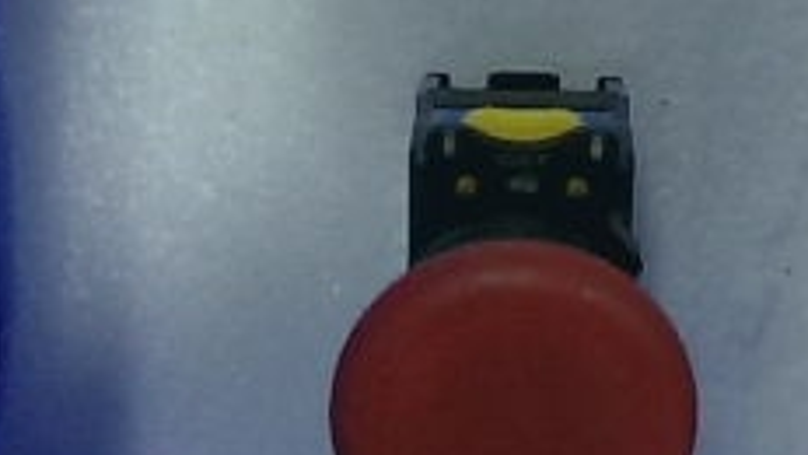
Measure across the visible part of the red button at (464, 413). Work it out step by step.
Real size ≈ 3.7 cm
Opposite edges: (334, 413), (694, 413)
Size in pixels = 694 - 334 = 360 px
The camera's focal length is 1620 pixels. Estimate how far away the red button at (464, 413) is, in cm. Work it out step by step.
Distance = focal length · real size / size in pixels = 1620 · 3.7 / 360 = 16.6 cm
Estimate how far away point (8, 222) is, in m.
0.239
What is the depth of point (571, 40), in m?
0.234
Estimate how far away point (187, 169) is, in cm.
23.7
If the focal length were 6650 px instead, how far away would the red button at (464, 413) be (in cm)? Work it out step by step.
Distance = focal length · real size / size in pixels = 6650 · 3.7 / 360 = 68.3 cm
